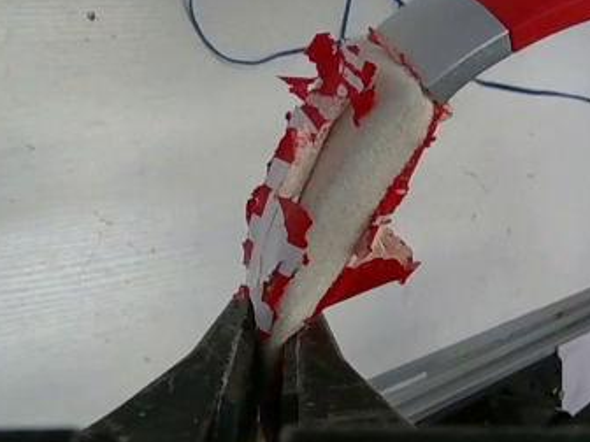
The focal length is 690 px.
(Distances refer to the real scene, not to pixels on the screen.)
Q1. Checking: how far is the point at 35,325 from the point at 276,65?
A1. 8.4 in

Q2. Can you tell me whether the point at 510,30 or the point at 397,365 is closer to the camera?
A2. the point at 510,30

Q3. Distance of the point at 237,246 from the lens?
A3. 17.2 in

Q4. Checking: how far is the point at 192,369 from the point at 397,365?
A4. 18.1 in

